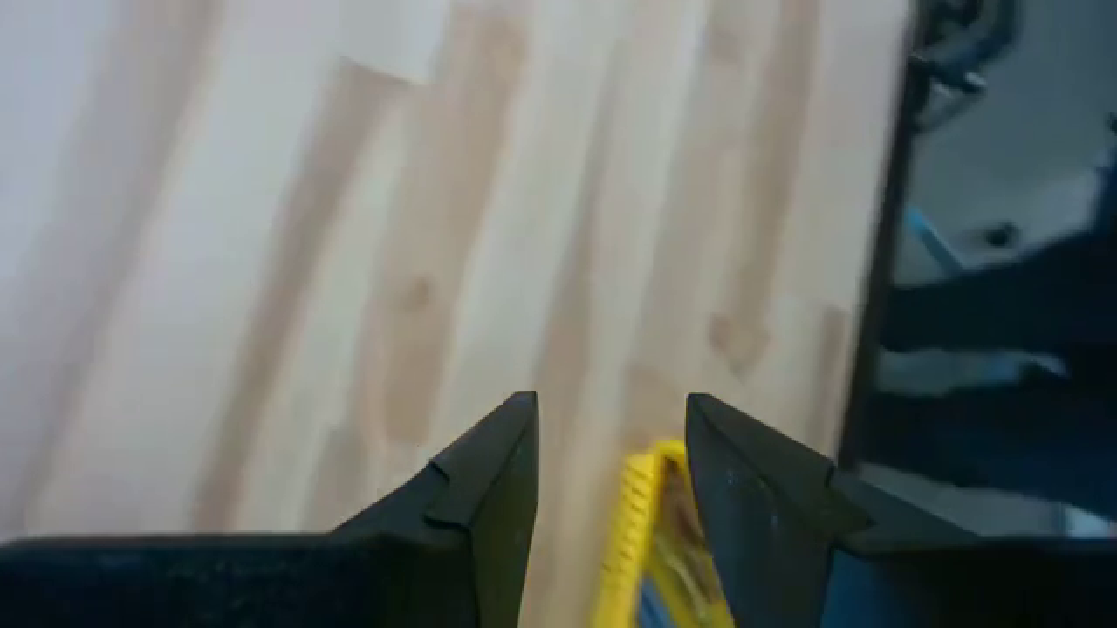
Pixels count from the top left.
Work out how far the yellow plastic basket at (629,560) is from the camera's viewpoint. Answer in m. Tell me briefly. Measured from the camera, the yellow plastic basket at (629,560) is 0.244 meters away.
